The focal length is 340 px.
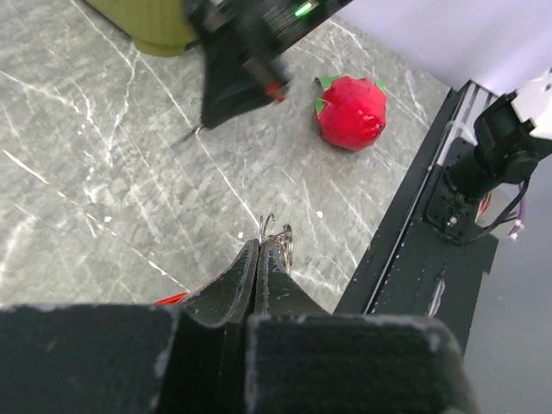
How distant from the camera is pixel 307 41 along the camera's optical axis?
599 mm

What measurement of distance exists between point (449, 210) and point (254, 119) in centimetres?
30.4

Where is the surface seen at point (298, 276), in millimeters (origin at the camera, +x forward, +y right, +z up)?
(380, 27, -76)

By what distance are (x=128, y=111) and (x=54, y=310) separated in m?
0.45

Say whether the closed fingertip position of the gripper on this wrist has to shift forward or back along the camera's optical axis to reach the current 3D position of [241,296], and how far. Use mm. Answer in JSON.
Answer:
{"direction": "back", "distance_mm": 63}

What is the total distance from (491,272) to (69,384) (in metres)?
0.53

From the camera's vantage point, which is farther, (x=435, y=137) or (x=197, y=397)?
(x=435, y=137)

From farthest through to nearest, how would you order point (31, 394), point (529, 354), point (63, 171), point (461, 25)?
point (461, 25)
point (529, 354)
point (63, 171)
point (31, 394)

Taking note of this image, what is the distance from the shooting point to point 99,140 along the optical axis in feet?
1.31

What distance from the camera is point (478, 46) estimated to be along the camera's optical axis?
62.5 cm

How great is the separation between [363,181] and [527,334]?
278mm

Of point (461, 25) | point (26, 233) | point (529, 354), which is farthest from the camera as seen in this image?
point (461, 25)

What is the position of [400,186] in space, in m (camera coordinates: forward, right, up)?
(0.489, 0.183, 0.033)

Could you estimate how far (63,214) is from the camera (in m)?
0.35

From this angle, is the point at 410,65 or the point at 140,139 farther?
the point at 410,65

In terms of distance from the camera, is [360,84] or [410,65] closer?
[360,84]

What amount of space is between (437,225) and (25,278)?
479 mm

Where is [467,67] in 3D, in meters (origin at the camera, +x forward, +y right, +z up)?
(0.659, 0.381, 0.279)

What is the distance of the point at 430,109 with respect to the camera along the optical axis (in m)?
0.59

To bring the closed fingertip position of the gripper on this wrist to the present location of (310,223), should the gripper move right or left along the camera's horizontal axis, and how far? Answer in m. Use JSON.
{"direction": "right", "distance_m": 0.049}

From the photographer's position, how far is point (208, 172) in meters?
0.41

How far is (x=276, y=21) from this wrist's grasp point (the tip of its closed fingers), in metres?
0.18

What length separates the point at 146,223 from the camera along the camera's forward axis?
1.196ft

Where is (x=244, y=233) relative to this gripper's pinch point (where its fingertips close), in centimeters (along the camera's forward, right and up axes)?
(23.9, -2.9, -1.0)

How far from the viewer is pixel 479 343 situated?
393 millimetres

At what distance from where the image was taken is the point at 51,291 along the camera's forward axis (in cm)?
31.1

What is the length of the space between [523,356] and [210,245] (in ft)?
1.29
